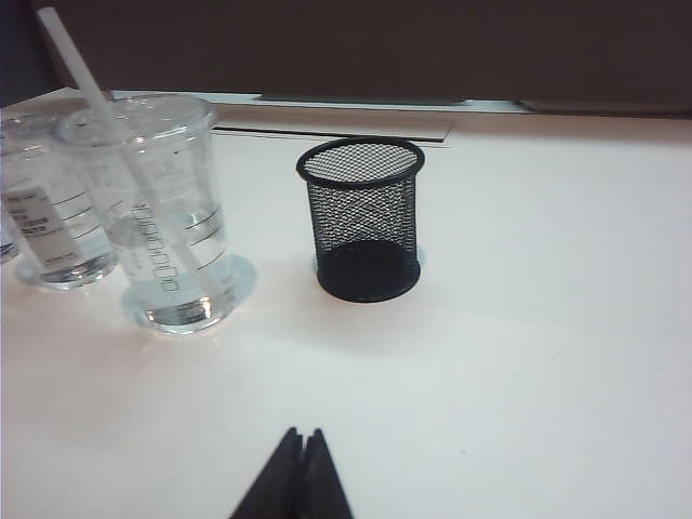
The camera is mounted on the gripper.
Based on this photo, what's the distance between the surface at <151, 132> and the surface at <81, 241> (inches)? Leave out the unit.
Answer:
6.9
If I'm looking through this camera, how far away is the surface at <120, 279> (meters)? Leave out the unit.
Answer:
0.419
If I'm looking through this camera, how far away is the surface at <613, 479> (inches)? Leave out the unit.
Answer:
9.4
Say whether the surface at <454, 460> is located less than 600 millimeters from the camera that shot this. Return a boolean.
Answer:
true
